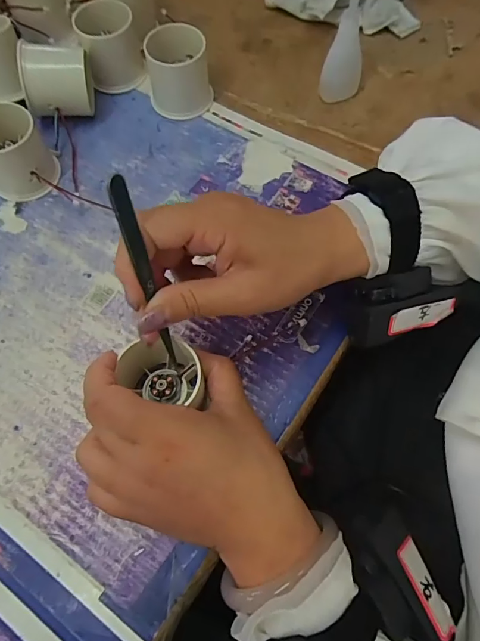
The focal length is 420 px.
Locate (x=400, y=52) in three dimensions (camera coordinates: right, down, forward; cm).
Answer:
(15.6, -26.0, 41.6)

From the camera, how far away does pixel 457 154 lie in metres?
0.261

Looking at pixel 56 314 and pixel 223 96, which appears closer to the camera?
pixel 56 314

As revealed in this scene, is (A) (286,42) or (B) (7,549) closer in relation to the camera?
(B) (7,549)

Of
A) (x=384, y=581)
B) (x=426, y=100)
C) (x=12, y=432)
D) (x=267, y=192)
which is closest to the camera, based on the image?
(x=384, y=581)

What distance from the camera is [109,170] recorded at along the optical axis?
0.357 meters

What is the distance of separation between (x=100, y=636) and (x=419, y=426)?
9.21 inches

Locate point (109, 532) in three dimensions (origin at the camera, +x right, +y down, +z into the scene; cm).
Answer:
(-7.8, 12.7, 24.3)

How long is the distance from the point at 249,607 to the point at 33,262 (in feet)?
0.906

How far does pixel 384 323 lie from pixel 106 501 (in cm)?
19.3

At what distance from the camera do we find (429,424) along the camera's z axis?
0.945ft

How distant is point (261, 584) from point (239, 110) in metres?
0.371

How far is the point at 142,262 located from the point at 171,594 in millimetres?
184

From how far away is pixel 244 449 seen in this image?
0.213 m

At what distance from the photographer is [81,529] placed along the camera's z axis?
0.243 metres

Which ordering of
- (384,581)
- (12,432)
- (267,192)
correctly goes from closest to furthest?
(384,581)
(12,432)
(267,192)

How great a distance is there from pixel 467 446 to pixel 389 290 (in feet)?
0.315

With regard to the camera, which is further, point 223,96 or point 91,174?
point 223,96

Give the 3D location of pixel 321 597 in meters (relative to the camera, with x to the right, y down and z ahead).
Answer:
(0.038, 0.130, 0.193)

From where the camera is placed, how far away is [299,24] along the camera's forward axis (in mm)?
430

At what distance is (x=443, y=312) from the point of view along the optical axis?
0.269 meters

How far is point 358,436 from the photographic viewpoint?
29.9 centimetres

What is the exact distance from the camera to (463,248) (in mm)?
260
